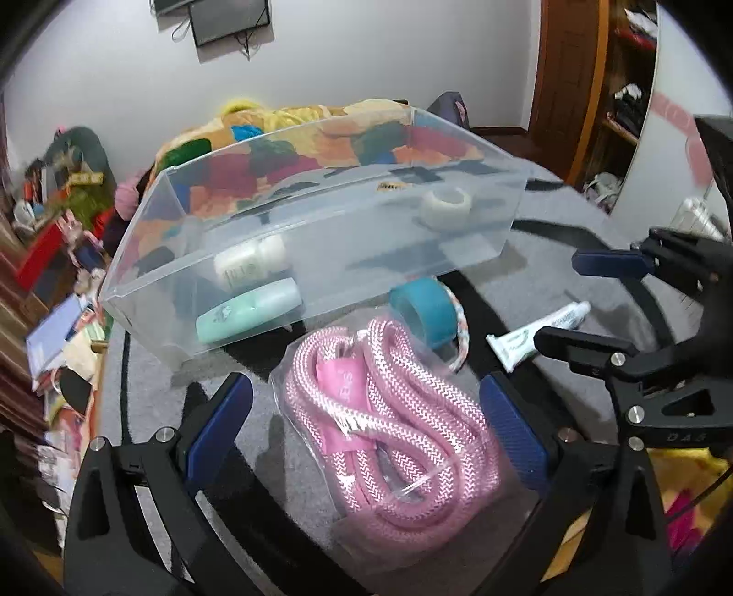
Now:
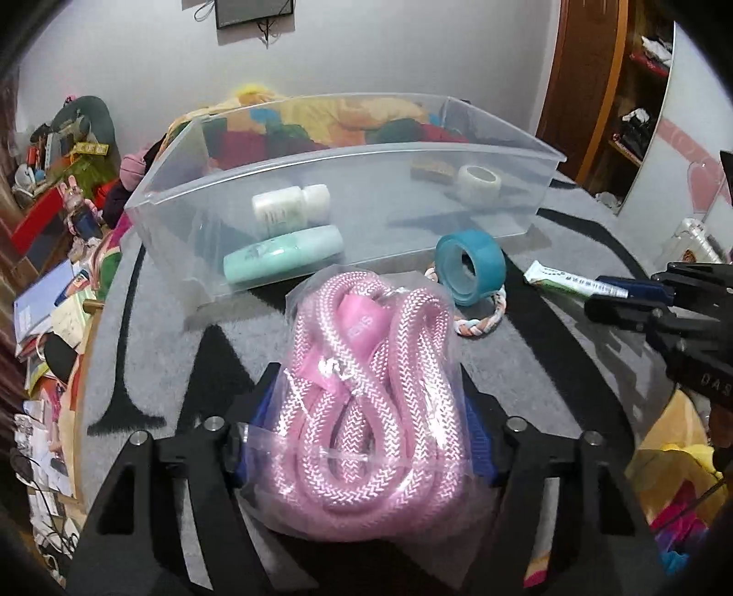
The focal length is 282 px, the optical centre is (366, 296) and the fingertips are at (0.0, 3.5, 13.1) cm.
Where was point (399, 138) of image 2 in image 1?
[377, 149]
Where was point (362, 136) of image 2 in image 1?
[346, 143]
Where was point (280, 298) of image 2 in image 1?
[248, 354]
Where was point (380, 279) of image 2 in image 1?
[338, 332]
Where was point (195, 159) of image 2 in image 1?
[167, 217]
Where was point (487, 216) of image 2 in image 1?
[457, 241]
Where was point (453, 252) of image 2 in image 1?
[403, 304]
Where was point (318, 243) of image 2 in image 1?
[275, 301]
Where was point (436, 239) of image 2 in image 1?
[391, 285]
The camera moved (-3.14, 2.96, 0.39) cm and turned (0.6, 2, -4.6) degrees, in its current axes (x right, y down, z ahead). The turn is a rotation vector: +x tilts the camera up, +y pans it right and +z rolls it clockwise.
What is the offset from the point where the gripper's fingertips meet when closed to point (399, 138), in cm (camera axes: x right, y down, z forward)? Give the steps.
Same point in image 1: (377, 149)
Lens distortion: too large to triangulate
Estimated depth ≈ 26.0 cm
Right of the camera ≈ 3.4 cm
Down from the camera ≈ -16.5 cm
Offset = (right, down, depth) - fingertips = (3.4, -16.5, 26.0) - (0.0, 3.5, 13.1) = (3.4, -20.0, 12.9) cm
If I closed now, would that point be between the fingertips? no
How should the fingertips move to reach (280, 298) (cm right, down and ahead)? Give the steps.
Same point in image 1: (248, 354)
Lens distortion: too large to triangulate
Estimated depth ≈ 15.0 cm
Right of the camera = (x - centre x) * depth / focal length = (280 - 366) * 15.0 / 282 = -4.6 cm
Down from the camera = (y - centre y) * depth / focal length = (298 - 296) * 15.0 / 282 = 0.1 cm
Offset = (right, down, depth) - fingertips = (-4.6, 0.1, 15.0) - (0.0, 3.5, 13.1) = (-4.6, -3.4, 1.9) cm
If I closed now, would that point be between the fingertips? no
